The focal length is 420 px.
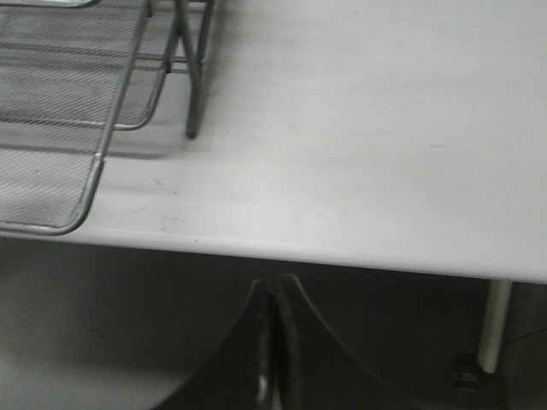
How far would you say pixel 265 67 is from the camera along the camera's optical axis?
45.8 centimetres

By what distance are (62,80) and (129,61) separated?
18.1cm

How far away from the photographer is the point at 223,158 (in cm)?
40.4

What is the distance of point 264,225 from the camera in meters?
0.37

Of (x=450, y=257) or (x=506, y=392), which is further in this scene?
(x=506, y=392)

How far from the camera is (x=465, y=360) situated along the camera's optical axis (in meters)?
0.89

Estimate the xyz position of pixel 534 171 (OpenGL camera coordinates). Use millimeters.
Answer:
(243, 22, -391)

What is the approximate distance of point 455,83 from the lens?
1.451ft

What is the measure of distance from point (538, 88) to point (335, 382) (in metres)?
0.48

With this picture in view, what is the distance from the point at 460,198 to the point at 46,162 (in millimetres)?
385

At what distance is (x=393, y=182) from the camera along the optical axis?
38.9 cm

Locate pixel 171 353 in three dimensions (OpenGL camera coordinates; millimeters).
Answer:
(-233, -371, -994)

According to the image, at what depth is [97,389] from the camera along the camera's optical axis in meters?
0.97

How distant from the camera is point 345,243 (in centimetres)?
36.2

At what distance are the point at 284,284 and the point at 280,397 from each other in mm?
26

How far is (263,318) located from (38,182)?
37.4cm

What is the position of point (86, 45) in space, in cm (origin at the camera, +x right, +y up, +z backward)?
(-20.3, 16.5, -46.9)

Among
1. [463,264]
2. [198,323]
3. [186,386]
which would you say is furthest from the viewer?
[198,323]

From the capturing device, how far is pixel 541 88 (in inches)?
17.24

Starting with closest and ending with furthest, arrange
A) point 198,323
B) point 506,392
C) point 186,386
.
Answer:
1. point 186,386
2. point 506,392
3. point 198,323

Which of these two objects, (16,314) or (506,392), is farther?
(16,314)

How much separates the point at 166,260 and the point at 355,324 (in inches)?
16.96
